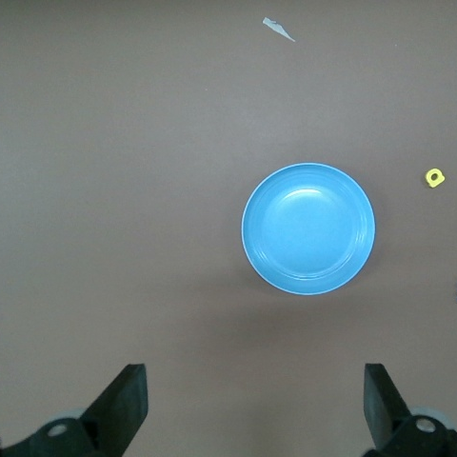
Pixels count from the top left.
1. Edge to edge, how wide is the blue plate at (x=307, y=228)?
200 mm wide.
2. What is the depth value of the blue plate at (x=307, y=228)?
It's 566 mm away.
